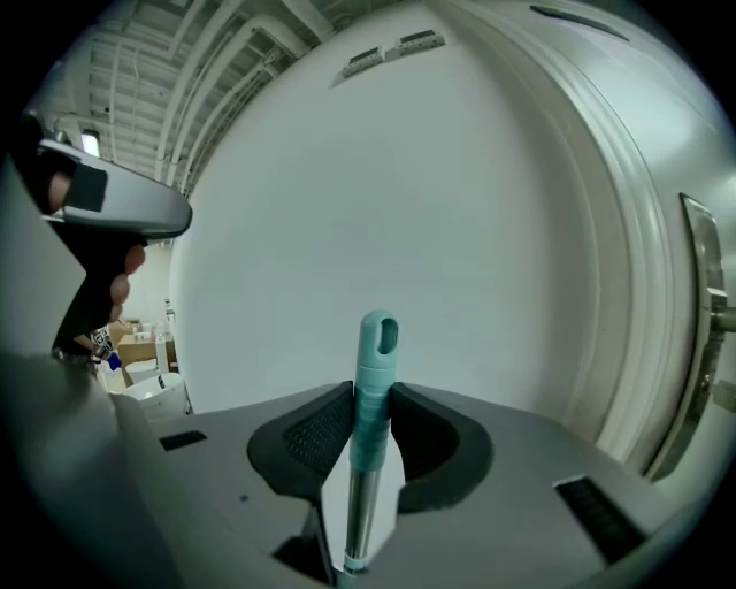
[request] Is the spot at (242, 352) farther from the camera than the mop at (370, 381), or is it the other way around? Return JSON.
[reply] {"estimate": "spot at (242, 352)"}
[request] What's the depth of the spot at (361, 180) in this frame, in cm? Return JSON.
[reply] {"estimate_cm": 17}
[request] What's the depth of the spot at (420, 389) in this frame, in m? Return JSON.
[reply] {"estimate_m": 0.09}
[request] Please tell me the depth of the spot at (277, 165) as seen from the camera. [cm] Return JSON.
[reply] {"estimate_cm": 26}
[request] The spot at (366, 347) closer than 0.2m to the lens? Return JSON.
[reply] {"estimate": true}
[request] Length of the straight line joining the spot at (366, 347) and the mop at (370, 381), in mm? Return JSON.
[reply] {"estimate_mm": 20}
